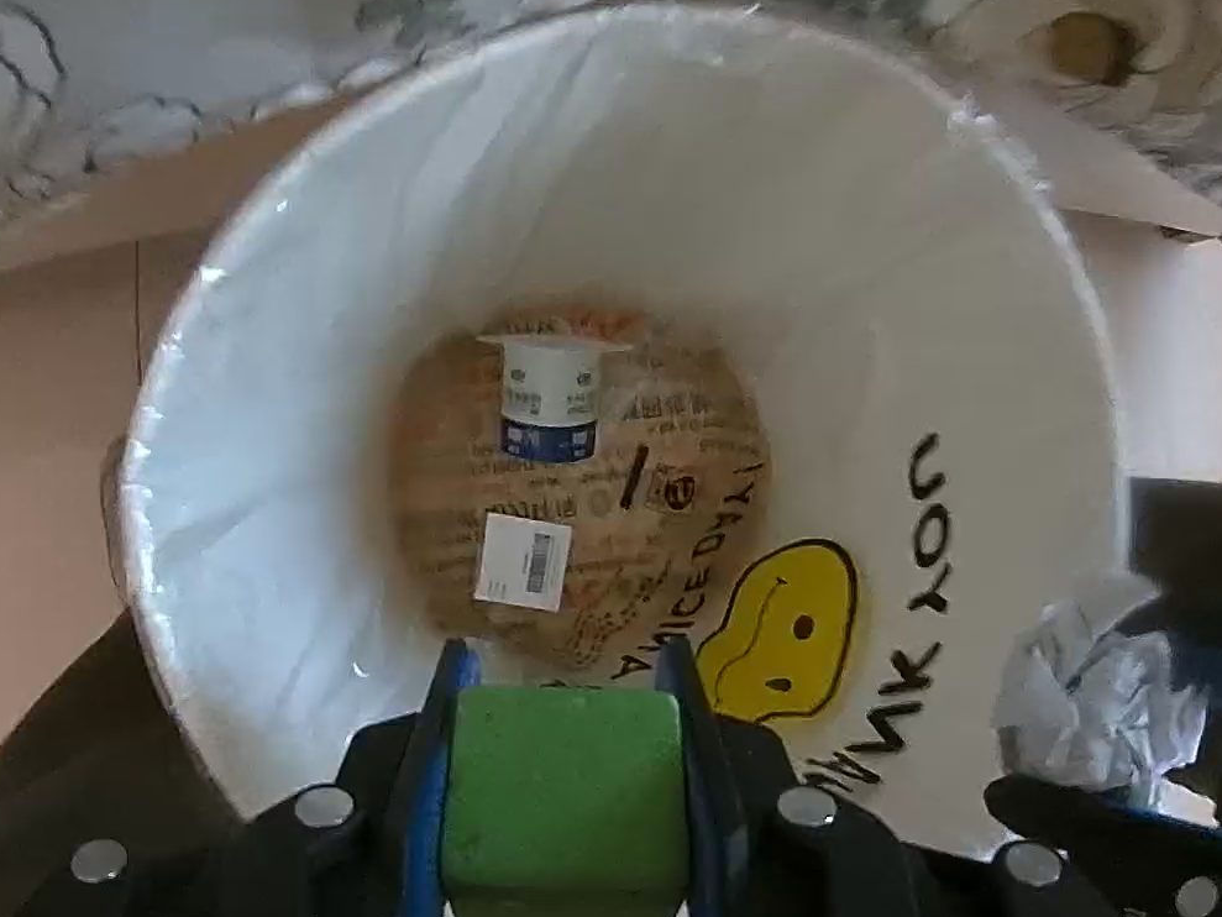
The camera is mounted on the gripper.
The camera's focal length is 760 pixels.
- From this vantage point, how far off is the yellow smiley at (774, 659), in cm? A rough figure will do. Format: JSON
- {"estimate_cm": 30}
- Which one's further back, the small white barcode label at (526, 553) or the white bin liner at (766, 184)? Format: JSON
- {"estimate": "small white barcode label"}
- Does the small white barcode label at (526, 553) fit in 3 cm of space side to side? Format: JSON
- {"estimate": false}
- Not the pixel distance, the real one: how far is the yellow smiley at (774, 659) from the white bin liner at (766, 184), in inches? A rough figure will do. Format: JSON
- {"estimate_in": 7}
